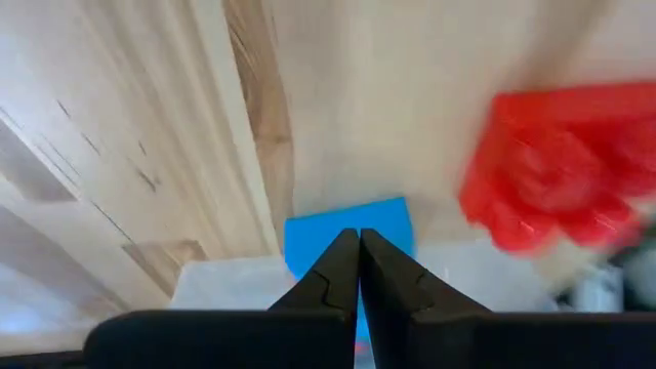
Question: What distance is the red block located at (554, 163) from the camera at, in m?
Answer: 0.109 meters

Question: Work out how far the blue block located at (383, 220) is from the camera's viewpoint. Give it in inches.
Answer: 6.5 inches

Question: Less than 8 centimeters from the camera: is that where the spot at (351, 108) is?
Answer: no

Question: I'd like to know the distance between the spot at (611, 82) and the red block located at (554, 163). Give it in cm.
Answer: 4.7 centimeters

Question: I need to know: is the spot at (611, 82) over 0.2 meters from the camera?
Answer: no

